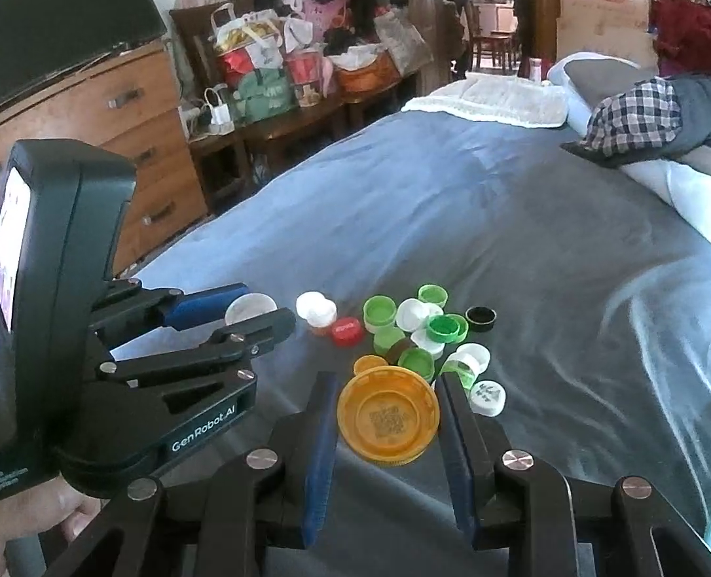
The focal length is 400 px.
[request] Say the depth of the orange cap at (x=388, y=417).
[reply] Around 10.5 cm.
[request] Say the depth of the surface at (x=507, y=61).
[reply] Around 338.6 cm.
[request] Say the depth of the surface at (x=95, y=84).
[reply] Around 77.5 cm.
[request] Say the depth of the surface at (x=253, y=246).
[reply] Around 52.4 cm.
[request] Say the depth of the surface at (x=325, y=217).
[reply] Around 56.2 cm.
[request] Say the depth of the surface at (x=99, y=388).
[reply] Around 11.9 cm.
